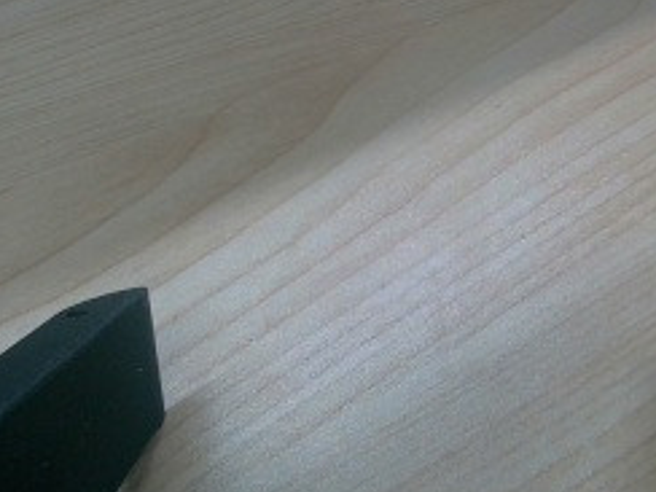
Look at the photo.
Prompt: How far does the point at (444,310) lie from the point of view of this shot (centimetres)?
Response: 13.5 cm.

Prompt: does the camera sit more than 20 cm from the point at (375,383)
True or false?
Response: False.

Prompt: Give an estimate of the distance between the point at (133,22) and the point at (364,280). Report lengths in centimetres.
Response: 14.4 cm.

Prompt: distance from camera to the point at (133,22) (centimetres)?
Response: 22.2 cm.

Prompt: Under 40 cm from the camera, the point at (364,280)? True or false?
Response: True.

Prompt: Give the depth of the point at (547,385) relative to the camera. Report lengths in centimetres.
Response: 12.1 cm.

Prompt: From the camera, how far is the point at (600,106) (centimetres)?
Response: 18.0 cm.

